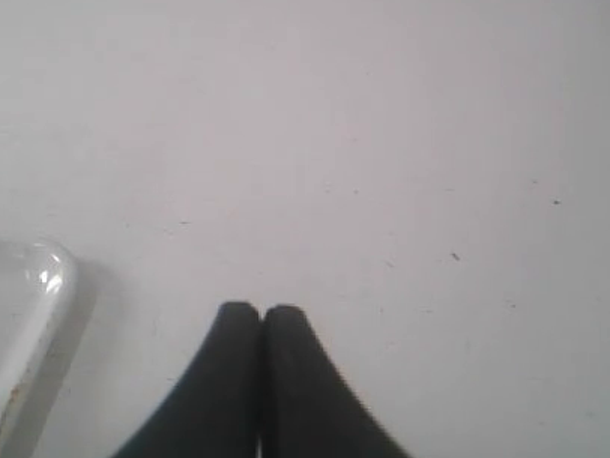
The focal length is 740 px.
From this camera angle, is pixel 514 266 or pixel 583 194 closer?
pixel 514 266

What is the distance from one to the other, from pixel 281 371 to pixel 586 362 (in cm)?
27.2

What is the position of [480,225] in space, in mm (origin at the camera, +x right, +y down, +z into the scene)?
(91, -2, 396)

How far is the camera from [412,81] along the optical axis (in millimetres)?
506

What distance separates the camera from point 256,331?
10.6 cm

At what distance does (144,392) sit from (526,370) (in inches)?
6.28

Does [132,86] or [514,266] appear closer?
[514,266]

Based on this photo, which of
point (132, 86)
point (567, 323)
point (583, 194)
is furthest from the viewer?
point (132, 86)

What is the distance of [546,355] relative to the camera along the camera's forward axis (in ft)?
1.099

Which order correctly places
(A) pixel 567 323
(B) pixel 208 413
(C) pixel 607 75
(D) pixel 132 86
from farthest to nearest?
(C) pixel 607 75 > (D) pixel 132 86 > (A) pixel 567 323 > (B) pixel 208 413

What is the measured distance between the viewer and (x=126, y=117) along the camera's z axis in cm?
44.5

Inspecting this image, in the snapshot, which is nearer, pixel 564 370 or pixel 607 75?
pixel 564 370

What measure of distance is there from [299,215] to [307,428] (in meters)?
0.308

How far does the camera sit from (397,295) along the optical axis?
35.2cm

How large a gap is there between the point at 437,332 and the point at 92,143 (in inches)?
8.74

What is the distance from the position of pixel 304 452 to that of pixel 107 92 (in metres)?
0.422

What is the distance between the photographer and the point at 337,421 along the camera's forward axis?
3.34 inches

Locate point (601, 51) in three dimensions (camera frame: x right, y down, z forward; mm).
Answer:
(222, -133, 563)

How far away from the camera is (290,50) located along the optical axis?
52.7 cm

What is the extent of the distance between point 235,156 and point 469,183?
13.4 centimetres

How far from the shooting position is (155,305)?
13.18 inches

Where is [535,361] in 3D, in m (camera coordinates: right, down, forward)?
(0.098, 0.056, 0.331)

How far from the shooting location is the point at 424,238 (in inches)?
15.15
